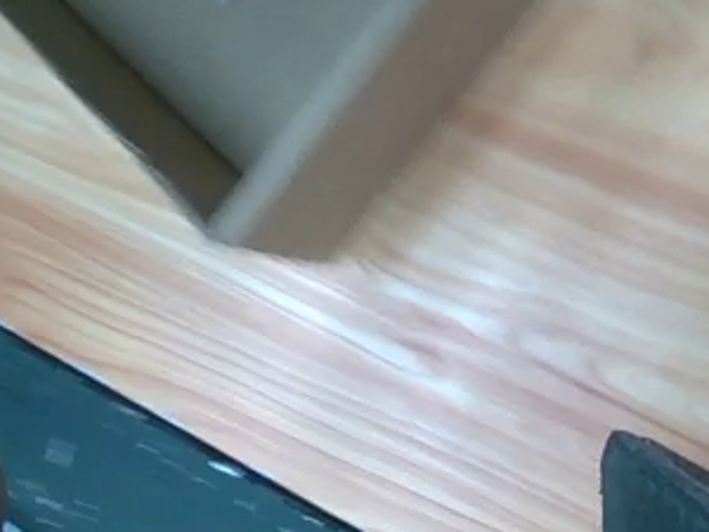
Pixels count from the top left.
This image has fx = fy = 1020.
Say the depth of the spot at pixel (119, 315). [millimetres] Answer: 354 mm
depth from camera for the spot at pixel (428, 521)
[millimetres] Answer: 298 mm
What's the depth of the spot at pixel (83, 410) in this frame (millimetres)? Answer: 355 mm
Could you work out the distance between the spot at pixel (249, 143) and the spot at pixel (428, 521) (millimetres)? Answer: 134 mm
I'm trying to figure out if the spot at pixel (651, 344) or the spot at pixel (249, 143) is closer to the camera. Which? Answer: The spot at pixel (651, 344)
Identify whichever of the spot at pixel (190, 523) and the spot at pixel (691, 83) lies farther from the camera. Answer: The spot at pixel (190, 523)
